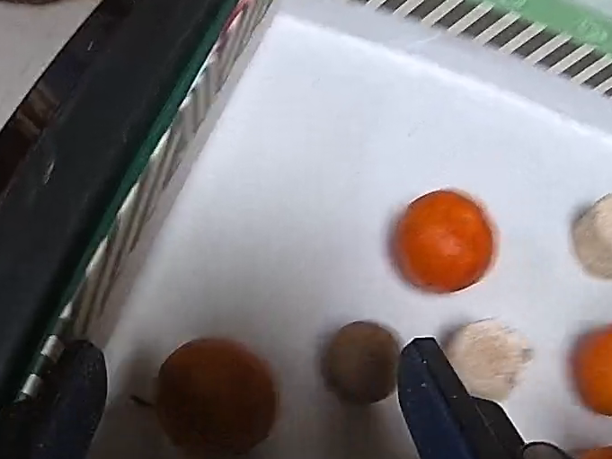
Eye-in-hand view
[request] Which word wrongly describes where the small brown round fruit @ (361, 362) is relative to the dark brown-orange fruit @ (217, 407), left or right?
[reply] left
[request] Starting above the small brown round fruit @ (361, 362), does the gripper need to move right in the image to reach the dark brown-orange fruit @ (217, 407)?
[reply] no
